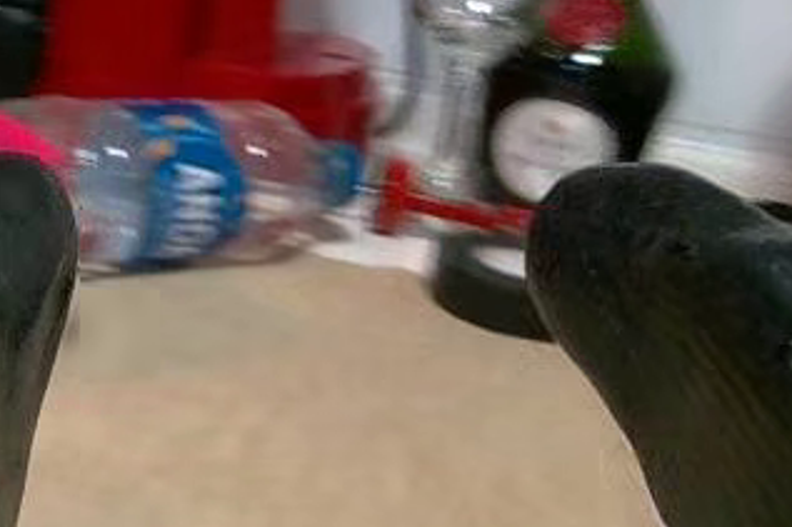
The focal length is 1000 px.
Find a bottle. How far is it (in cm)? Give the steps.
Position in the image: (176, 183)
Opposite edges: (179, 103), (179, 261)
Size in the image = 261 - 103 = 158 px
Actual size ≈ 6.1 cm
Depth = focal length * actual size / size in the image = 1000 * 6.1 / 158 = 38.6 cm
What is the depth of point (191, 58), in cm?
48.2
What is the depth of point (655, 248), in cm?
8.3
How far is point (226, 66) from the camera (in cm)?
47.7
